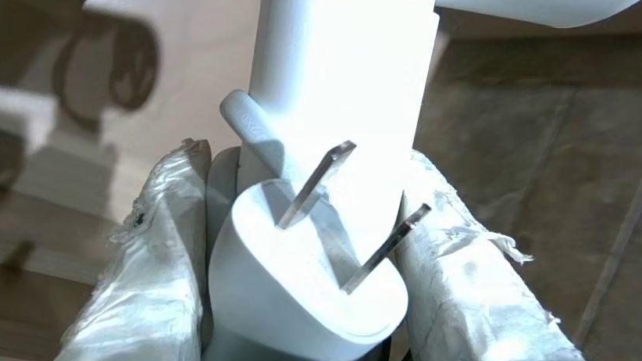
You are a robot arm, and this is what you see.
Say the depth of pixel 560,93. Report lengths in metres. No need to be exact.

About 0.44 m from the camera.

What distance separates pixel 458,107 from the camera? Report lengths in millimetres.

514 mm or so.

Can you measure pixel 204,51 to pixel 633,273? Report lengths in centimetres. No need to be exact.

approx 36 cm

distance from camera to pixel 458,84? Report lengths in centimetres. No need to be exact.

52 cm, roughly.

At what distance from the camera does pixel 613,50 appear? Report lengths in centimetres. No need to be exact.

Close to 42 cm.

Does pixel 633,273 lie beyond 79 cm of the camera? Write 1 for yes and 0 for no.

0

